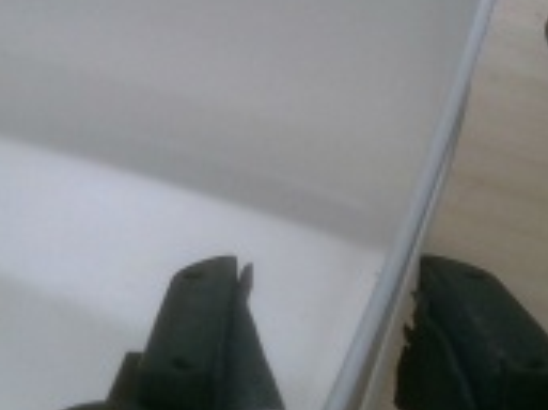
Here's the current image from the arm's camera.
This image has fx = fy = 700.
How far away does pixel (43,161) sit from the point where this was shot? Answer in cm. around 29.2 centimeters
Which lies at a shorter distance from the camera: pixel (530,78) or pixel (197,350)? pixel (197,350)
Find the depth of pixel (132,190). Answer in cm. around 28.2 centimeters
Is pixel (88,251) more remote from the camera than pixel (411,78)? yes
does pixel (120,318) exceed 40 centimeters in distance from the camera no
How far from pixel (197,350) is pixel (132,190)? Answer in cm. around 21.2 centimeters
